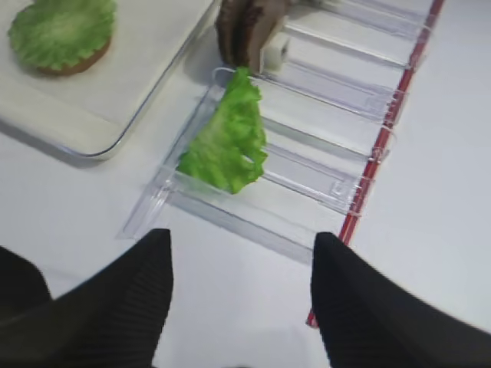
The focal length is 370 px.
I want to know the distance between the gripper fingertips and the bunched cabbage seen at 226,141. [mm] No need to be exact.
185
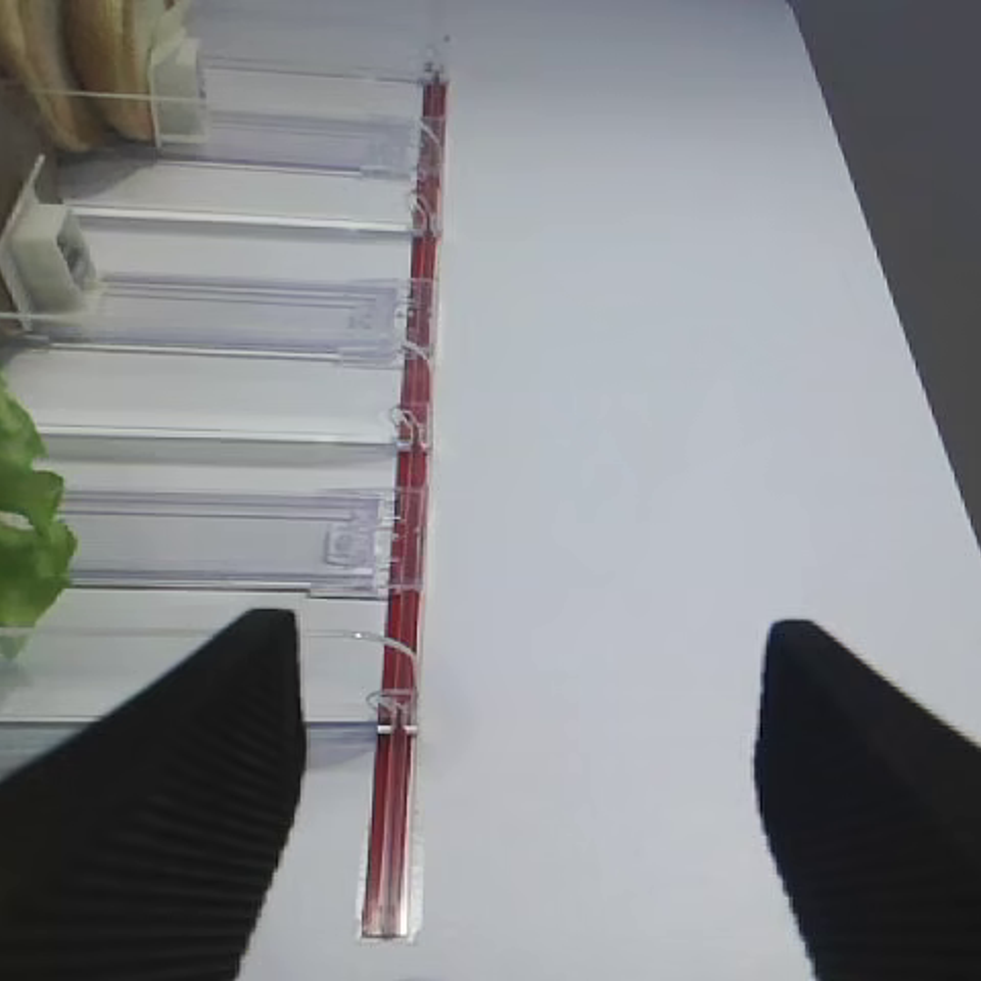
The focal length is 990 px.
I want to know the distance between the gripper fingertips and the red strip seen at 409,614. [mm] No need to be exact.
200
